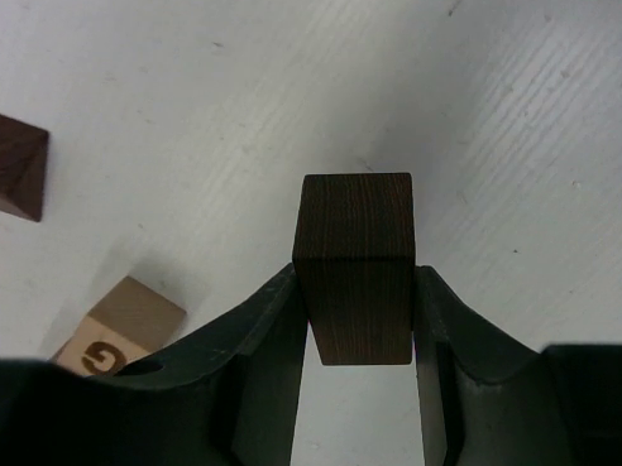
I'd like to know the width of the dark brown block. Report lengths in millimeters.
30

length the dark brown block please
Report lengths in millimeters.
59

